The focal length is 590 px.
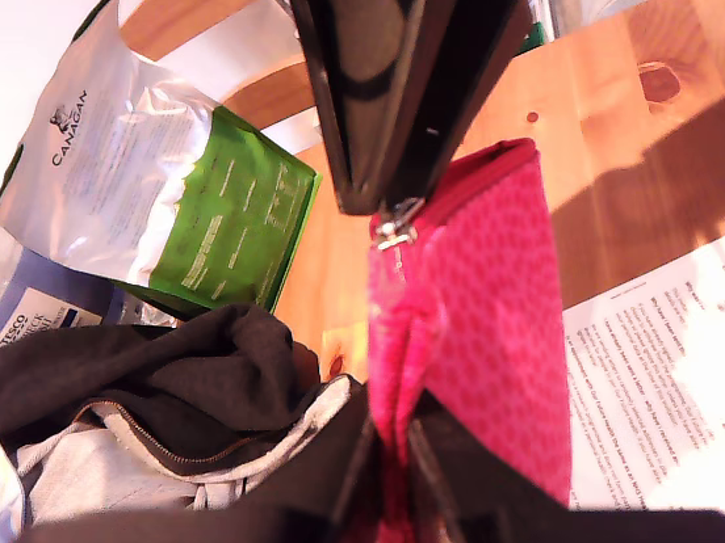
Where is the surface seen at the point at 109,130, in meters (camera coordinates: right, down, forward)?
(-0.194, -0.109, 0.461)

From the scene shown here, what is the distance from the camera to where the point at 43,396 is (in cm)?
43.8

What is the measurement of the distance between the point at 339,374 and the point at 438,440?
0.385 metres

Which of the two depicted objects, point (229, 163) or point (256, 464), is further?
point (229, 163)

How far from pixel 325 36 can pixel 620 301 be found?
1.009 ft

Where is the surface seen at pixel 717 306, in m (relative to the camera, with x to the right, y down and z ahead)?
(0.205, 0.020, 0.342)

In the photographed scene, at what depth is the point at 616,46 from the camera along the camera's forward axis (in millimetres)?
458

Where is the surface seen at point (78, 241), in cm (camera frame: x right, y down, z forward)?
(-21.2, -2.2, 44.8)

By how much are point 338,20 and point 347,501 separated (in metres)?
0.097

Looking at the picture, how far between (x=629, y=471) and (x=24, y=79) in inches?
30.77

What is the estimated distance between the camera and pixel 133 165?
0.470 m

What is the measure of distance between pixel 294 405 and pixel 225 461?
0.064 m

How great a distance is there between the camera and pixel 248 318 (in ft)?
1.529

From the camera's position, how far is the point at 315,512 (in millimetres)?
76

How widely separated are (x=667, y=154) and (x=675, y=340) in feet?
0.432

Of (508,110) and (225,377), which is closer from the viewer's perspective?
(225,377)

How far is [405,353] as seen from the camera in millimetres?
103

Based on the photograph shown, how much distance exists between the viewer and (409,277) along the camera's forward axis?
110 millimetres

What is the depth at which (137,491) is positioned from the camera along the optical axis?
16.13 inches

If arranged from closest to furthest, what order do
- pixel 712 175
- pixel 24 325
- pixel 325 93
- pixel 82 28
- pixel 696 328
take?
pixel 325 93 < pixel 696 328 < pixel 712 175 < pixel 82 28 < pixel 24 325

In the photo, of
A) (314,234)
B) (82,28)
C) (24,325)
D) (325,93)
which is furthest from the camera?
(314,234)

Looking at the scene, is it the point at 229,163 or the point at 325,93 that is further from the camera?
the point at 229,163

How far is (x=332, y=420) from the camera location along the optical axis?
0.108 meters
